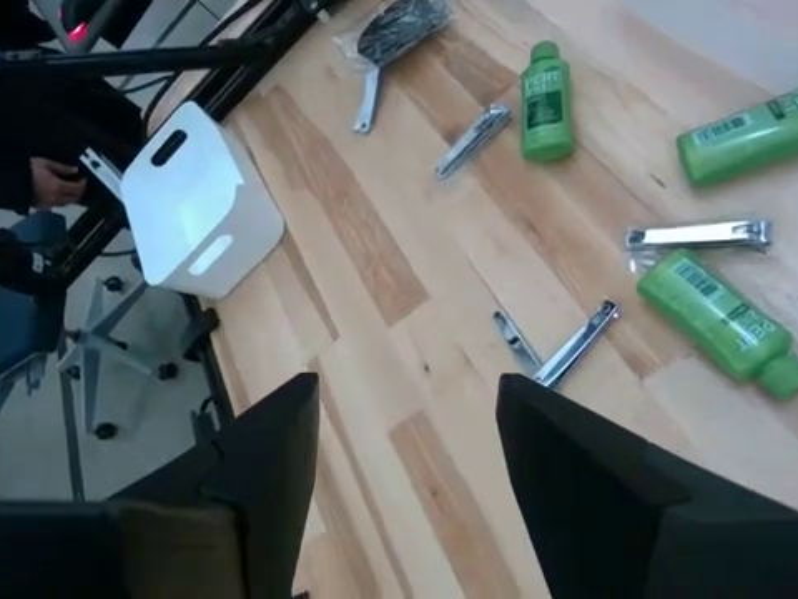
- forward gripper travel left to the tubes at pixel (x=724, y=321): 0.19 metres
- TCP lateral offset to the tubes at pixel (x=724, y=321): Right: 0.20 metres
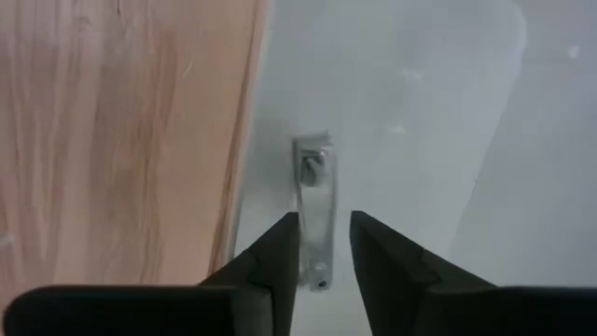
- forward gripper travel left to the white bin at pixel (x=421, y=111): 0.04 metres
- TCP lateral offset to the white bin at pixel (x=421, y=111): Right: 0.04 metres
